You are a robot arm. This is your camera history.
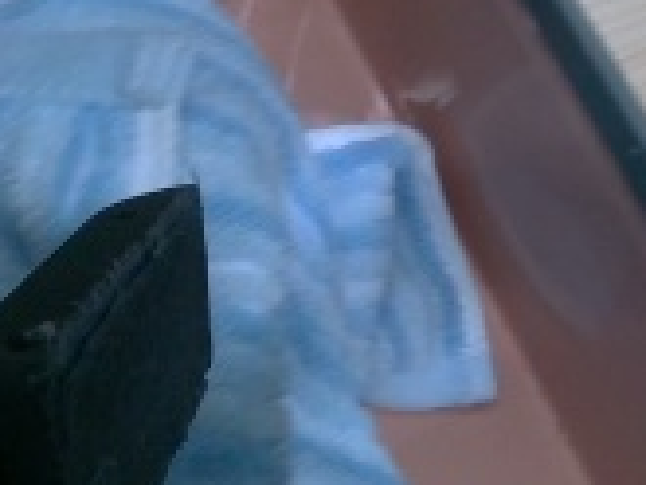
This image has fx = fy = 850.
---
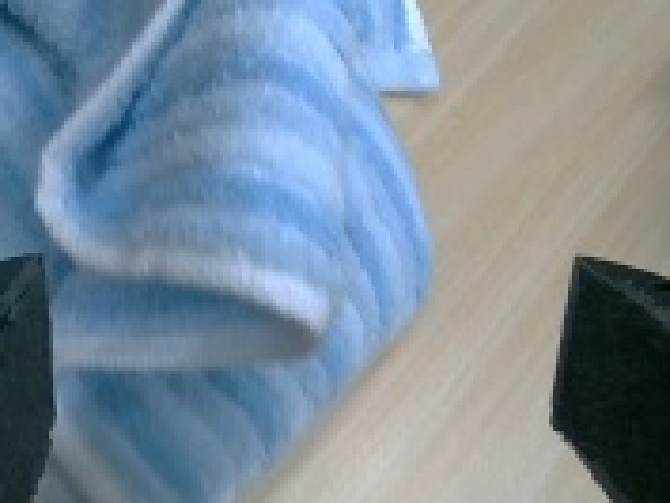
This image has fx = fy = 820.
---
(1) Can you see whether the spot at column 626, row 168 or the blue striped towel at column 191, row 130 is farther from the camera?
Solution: the spot at column 626, row 168
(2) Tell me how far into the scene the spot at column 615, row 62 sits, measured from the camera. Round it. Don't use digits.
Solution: twenty-nine centimetres
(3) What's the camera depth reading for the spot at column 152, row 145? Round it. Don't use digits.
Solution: twelve centimetres
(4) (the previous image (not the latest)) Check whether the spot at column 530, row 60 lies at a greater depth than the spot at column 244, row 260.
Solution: yep
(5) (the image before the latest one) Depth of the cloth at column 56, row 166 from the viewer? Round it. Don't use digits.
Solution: fourteen centimetres
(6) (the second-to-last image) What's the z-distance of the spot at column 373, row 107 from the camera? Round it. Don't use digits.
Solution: twenty-five centimetres
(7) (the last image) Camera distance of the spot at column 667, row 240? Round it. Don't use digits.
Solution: twenty-seven centimetres
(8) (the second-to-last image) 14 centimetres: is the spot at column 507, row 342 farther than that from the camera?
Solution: yep
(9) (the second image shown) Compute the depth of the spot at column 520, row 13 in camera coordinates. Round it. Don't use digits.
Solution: twenty-eight centimetres
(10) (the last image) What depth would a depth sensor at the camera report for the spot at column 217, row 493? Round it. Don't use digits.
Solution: fourteen centimetres
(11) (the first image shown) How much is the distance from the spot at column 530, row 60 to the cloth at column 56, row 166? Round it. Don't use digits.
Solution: ten centimetres
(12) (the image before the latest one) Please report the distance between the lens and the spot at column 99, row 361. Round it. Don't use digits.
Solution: seven centimetres
